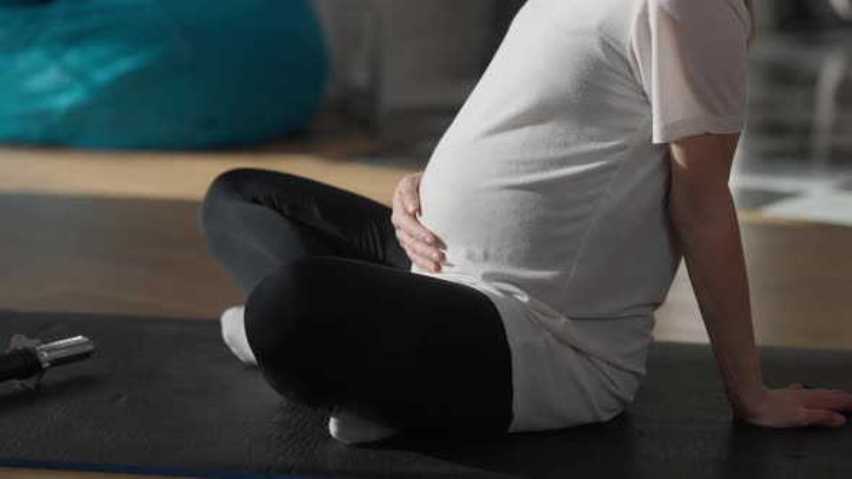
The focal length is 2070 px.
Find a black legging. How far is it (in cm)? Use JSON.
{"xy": [355, 308], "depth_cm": 264.7}
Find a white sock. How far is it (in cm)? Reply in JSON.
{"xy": [357, 427], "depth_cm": 273.5}
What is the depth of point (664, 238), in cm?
276.1
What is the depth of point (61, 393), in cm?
293.8
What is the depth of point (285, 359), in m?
2.653
